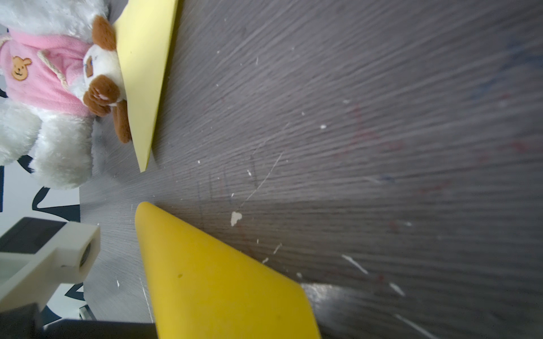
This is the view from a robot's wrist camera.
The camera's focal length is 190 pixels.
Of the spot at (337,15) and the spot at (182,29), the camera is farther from the spot at (182,29).
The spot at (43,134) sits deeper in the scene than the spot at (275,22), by 7.7 inches.
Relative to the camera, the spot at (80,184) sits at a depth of 12.0 inches.
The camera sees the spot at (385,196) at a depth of 2.5 inches.
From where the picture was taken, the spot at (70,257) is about 4.9 inches away.
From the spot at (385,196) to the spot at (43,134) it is 17.3 inches.
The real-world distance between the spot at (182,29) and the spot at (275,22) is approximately 3.7 inches.
